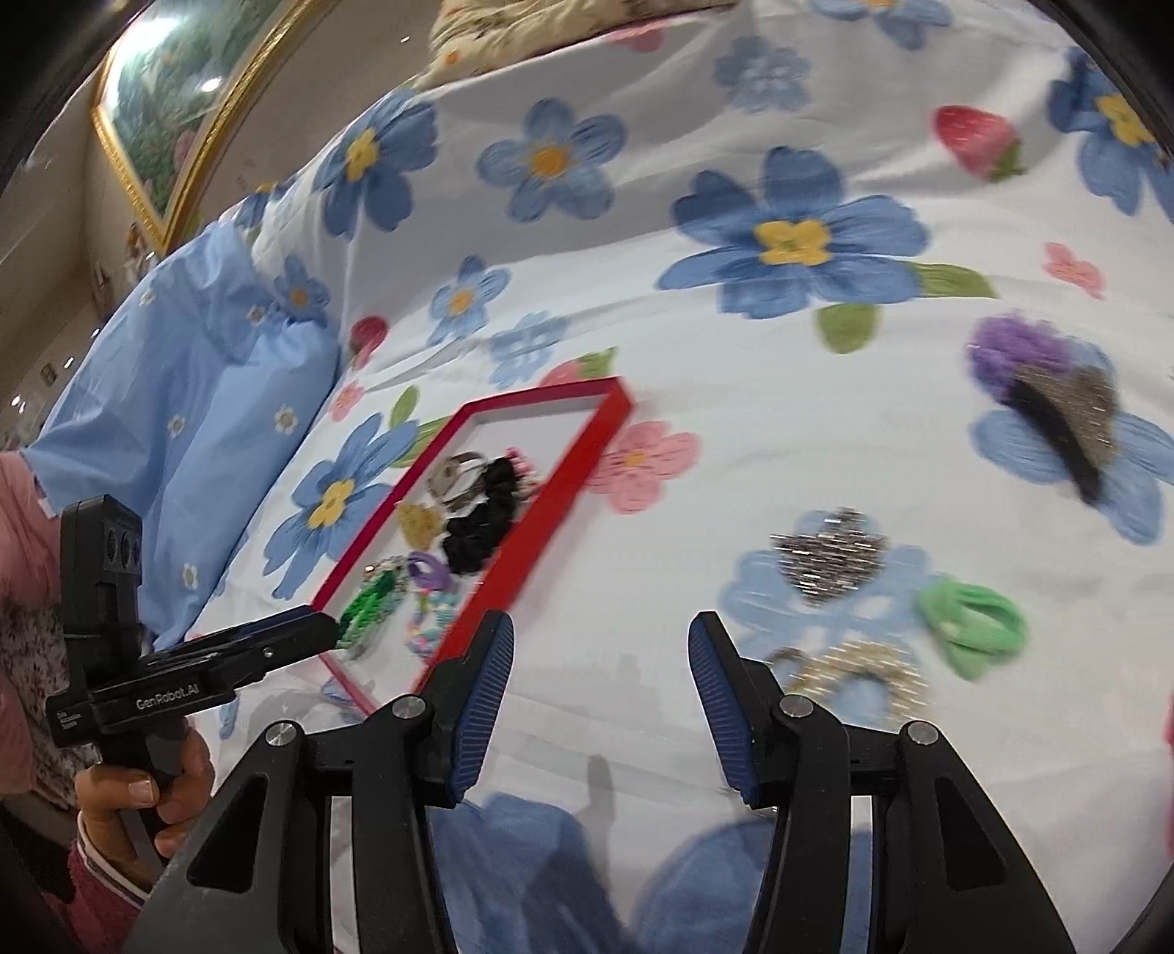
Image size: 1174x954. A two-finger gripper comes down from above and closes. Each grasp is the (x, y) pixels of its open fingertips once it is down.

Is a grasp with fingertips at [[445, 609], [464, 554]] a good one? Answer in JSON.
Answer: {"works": false, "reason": "slips"}

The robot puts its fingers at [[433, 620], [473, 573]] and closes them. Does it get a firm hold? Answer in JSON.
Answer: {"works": false, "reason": "misses"}

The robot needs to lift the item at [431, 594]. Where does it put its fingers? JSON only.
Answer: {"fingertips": [[415, 592], [448, 557]]}

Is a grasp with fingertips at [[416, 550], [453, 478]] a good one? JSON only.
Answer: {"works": false, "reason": "slips"}

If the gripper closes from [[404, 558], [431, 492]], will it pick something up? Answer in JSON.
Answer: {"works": true}

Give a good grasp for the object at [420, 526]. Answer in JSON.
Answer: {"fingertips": [[398, 560], [437, 488]]}

